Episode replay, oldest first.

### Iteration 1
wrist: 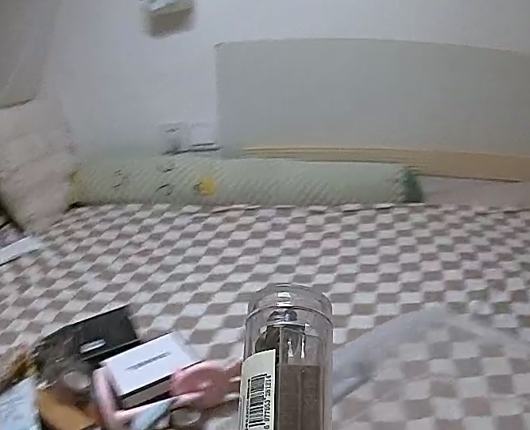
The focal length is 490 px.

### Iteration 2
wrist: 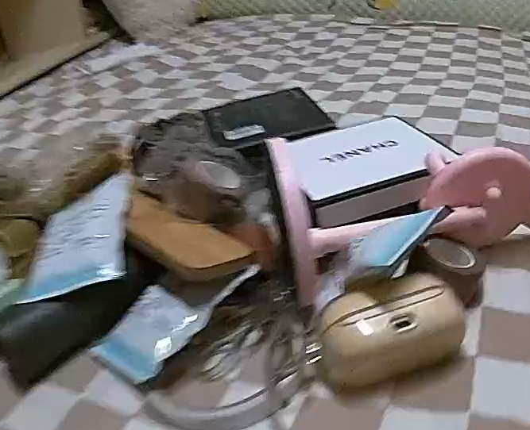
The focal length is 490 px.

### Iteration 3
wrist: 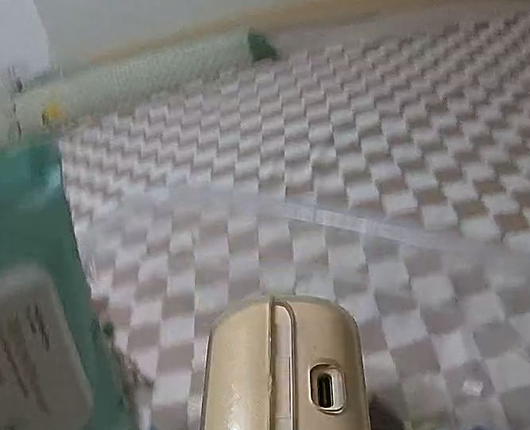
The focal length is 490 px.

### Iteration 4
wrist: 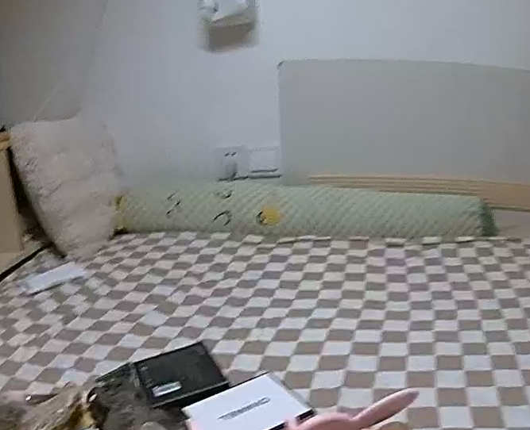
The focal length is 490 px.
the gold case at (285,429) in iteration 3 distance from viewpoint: 9.5 cm
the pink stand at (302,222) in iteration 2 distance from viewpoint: 23.0 cm

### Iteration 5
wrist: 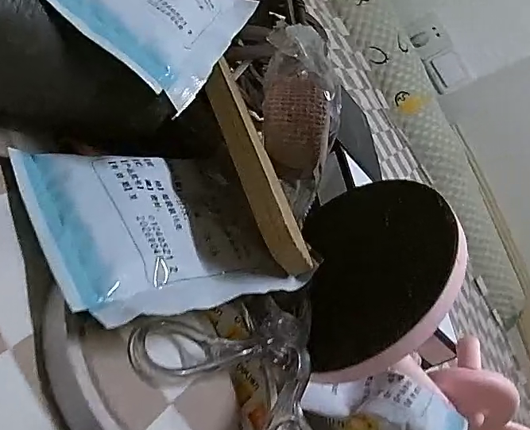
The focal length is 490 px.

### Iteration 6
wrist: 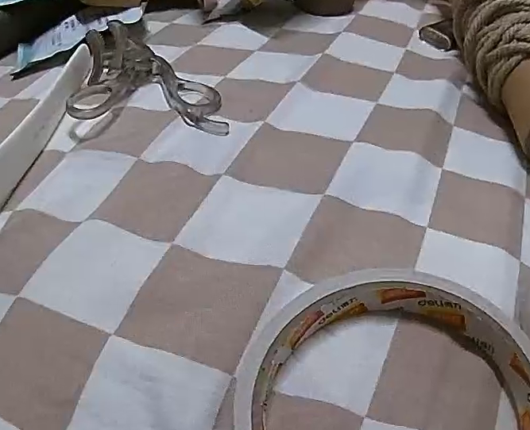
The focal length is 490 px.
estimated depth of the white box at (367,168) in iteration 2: 30.6 cm
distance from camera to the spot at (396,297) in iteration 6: 14.3 cm
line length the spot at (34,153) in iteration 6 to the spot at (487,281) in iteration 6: 19.4 cm
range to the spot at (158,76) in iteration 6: 24.7 cm
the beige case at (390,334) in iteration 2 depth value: 20.7 cm
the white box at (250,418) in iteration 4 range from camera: 45.5 cm
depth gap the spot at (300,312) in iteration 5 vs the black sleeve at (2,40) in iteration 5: 6.8 cm
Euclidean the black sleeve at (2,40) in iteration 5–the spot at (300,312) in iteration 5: 13.7 cm
